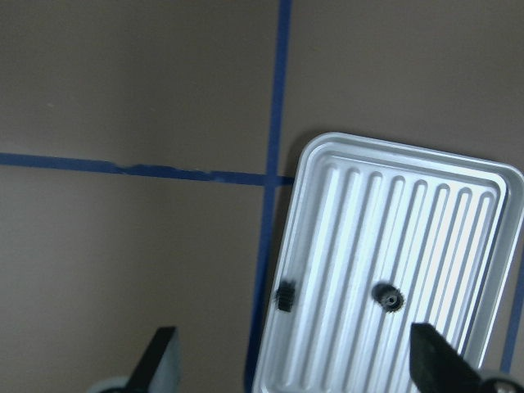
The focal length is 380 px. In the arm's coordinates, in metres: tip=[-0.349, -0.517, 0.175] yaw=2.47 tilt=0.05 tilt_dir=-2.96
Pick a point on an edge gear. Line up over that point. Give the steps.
Edge gear: at (286, 295)
Where the gripper would land: (271, 247)
Offset right in the picture ≈ 0.011 m
Offset up in the picture ≈ -0.038 m
Picture right, in the arm's axes = (cos(yaw), sin(yaw)) = (cos(2.47), sin(2.47)) = (-0.783, 0.622)
Picture up, in the arm's axes = (-sin(yaw), cos(yaw)) = (-0.622, -0.783)
Move = offset right · picture right + offset up · picture up = 0.011 · (-0.783, 0.622) + (-0.038) · (-0.622, -0.783) = (0.015, 0.037) m
New position = tip + move = (-0.349, -0.517) + (0.015, 0.037) = (-0.334, -0.480) m
Length of the move = √(0.015² + 0.037²) = 0.040 m
Lined up to begin with (within 0.02 m)? 0.040 ≥ 0.02, so no
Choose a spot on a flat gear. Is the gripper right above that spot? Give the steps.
Flat gear: at (386, 297)
Where the gripper would land: (271, 247)
Offset right in the picture ≈ 0.099 m
Offset up in the picture ≈ -0.045 m
Picture right, in the arm's axes = (cos(yaw), sin(yaw)) = (cos(2.47), sin(2.47)) = (-0.783, 0.622)
Picture up, in the arm's axes = (-sin(yaw), cos(yaw)) = (-0.622, -0.783)
Move = offset right · picture right + offset up · picture up = 0.099 · (-0.783, 0.622) + (-0.045) · (-0.622, -0.783) = (-0.050, 0.097) m
New position = tip + move = (-0.349, -0.517) + (-0.050, 0.097) = (-0.399, -0.420) m
Length of the move = √((-0.050)² + 0.097²) = 0.109 m
Lined up (within 0.02 m)? 0.109 ≥ 0.02, so no
